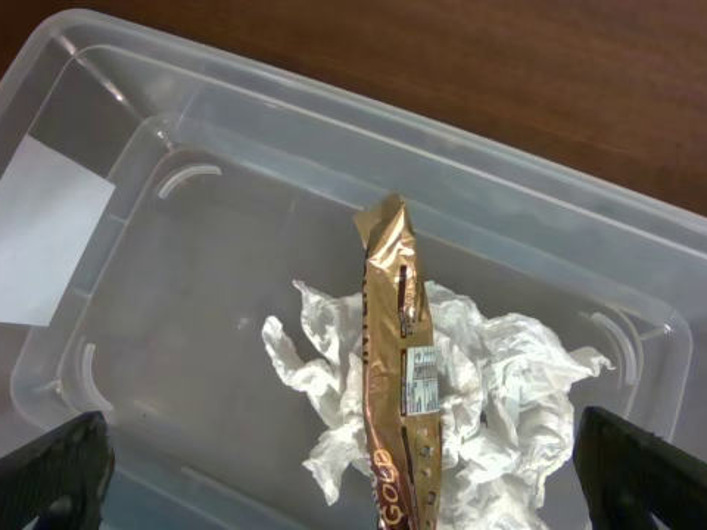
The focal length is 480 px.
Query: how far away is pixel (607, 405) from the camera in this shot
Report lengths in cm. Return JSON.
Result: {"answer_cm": 24.1}
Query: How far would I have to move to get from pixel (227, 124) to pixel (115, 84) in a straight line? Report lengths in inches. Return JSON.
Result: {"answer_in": 2.2}
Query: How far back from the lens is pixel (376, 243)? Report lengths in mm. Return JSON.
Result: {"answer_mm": 213}
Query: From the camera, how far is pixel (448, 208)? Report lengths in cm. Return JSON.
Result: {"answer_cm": 24.3}
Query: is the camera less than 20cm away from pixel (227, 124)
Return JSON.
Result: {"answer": false}
